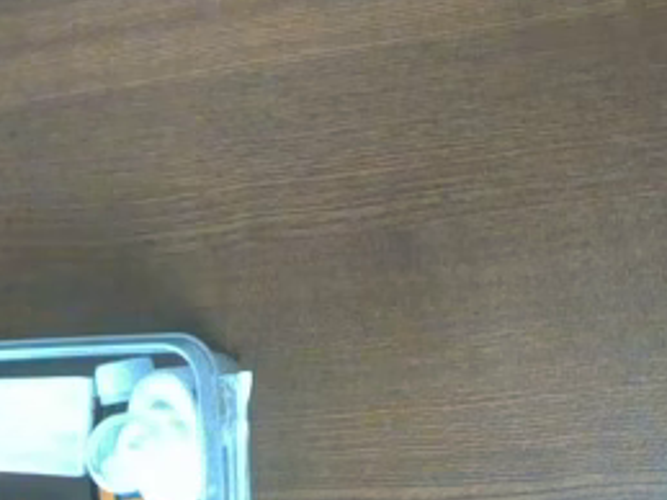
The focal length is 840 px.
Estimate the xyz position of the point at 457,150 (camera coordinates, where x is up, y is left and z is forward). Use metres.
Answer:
(0.057, -0.070, 0.468)

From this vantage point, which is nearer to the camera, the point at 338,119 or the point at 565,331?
the point at 565,331

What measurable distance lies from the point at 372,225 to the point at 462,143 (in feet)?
0.226

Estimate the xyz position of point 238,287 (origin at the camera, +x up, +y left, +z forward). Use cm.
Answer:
(-2.0, 5.4, 48.0)

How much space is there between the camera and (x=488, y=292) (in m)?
0.457

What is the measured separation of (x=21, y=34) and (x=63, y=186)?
10.4 cm

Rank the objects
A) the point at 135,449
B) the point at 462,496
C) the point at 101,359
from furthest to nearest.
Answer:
1. the point at 101,359
2. the point at 462,496
3. the point at 135,449

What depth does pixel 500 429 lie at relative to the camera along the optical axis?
44.8cm

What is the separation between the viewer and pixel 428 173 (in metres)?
0.469

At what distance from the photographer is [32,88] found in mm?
515

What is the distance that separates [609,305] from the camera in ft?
1.464

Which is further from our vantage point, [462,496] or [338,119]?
[338,119]

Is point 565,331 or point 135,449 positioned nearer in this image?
point 135,449

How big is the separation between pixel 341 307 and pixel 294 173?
8.1cm

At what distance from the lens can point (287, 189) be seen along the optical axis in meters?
0.481

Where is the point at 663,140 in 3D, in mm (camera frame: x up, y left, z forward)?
(60, -181, 451)

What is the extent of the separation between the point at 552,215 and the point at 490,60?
0.095m

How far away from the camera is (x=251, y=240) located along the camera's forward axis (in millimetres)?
482

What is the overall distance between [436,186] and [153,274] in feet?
0.560

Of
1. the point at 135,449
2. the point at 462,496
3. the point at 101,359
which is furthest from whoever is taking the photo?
the point at 101,359

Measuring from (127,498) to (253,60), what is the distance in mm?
253

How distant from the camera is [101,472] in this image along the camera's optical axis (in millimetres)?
440

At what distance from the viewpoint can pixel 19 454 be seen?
0.459 meters
